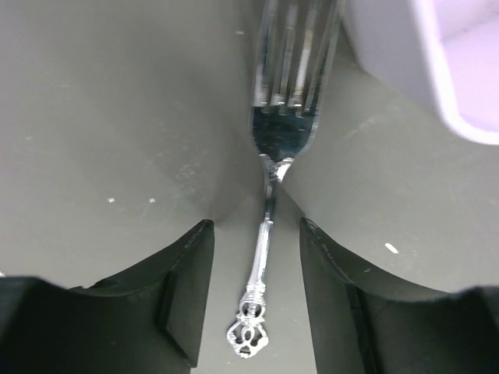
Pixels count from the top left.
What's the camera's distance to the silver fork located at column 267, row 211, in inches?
5.7 in
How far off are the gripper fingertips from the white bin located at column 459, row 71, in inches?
4.1 in
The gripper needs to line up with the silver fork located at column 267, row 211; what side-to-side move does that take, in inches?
right: 0.2 in
